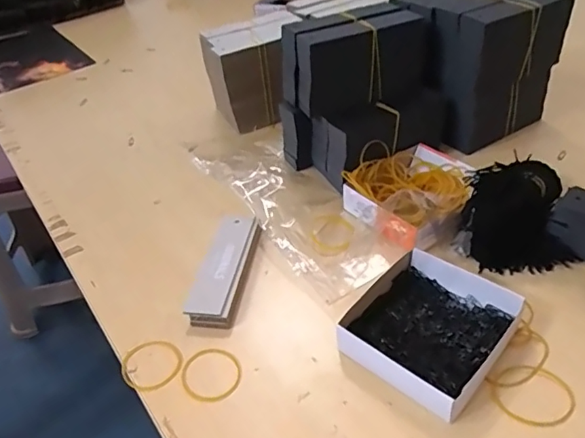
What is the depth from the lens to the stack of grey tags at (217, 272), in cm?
44.7
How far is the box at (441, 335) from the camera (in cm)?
37.5
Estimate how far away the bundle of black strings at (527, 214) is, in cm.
45.1
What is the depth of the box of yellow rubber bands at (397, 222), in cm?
48.8
